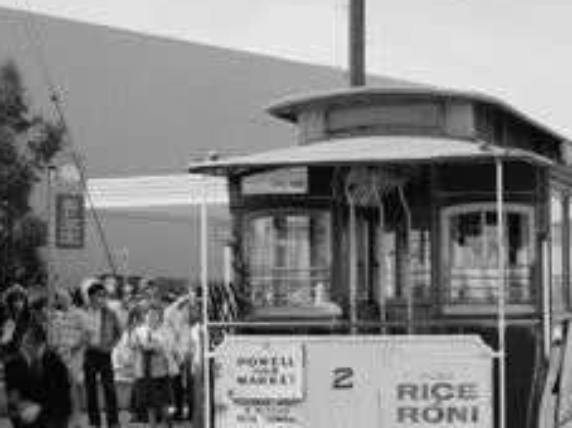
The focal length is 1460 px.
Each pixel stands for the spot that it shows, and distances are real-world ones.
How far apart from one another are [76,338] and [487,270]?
743 centimetres

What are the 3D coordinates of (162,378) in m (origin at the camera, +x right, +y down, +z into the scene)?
(-1.47, 1.98, 17.88)

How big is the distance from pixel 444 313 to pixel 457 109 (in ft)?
5.01

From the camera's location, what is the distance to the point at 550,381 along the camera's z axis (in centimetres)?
1060

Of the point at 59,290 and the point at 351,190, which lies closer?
the point at 351,190

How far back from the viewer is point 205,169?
36.4 ft

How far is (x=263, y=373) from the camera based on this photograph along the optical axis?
10199mm

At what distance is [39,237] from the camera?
174 feet

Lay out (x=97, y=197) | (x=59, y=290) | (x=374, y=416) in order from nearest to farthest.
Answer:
(x=374, y=416) < (x=59, y=290) < (x=97, y=197)

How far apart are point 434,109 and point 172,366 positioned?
25.5 ft

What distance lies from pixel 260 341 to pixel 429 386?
1.25 metres

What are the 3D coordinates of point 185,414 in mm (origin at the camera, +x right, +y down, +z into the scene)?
(-1252, 2520, 18672)

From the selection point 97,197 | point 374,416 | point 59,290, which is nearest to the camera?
point 374,416

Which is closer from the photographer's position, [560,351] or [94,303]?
[560,351]

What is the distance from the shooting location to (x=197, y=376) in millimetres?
17825

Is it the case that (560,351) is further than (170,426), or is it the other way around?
(170,426)

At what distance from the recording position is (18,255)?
52327 mm

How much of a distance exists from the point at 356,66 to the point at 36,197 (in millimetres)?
39073

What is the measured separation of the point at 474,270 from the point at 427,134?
1115mm

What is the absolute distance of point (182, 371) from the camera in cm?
1829

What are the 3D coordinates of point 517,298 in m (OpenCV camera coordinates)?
(1.66, 0.61, 10.39)

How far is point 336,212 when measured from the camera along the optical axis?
1106 centimetres

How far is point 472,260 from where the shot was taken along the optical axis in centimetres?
1055
